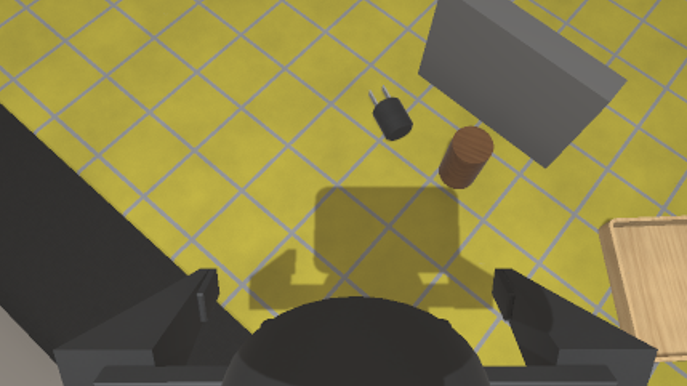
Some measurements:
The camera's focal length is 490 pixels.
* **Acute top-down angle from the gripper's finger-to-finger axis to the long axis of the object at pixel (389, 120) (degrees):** 64
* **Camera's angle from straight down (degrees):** 22
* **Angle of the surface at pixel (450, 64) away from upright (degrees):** 0
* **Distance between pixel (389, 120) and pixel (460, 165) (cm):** 7.1
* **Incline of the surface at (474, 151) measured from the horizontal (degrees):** 0
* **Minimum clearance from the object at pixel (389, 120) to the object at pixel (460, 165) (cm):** 3.6
